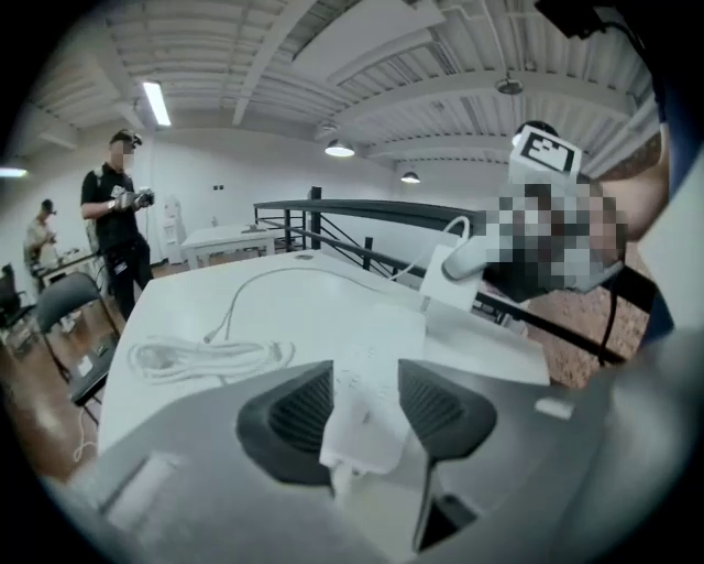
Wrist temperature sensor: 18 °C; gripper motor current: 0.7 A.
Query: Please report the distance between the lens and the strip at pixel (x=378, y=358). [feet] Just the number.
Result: 0.6
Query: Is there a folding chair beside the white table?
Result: Yes, there is.
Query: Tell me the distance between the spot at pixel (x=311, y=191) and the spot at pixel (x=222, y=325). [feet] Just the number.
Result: 9.6
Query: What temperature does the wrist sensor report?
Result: The wrist sensor reports a temperature of 18 °C.
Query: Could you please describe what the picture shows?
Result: A gripper with dark ridged fingers holds a white object with a cord over a white table bearing a coiled white cable, in a room with a metal ceiling, a dark railing and people in the background.
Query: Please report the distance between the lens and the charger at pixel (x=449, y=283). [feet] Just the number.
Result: 0.5
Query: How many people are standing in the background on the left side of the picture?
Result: Two people are standing in the background on the left.
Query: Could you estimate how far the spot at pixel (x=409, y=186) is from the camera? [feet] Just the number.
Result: 15.8
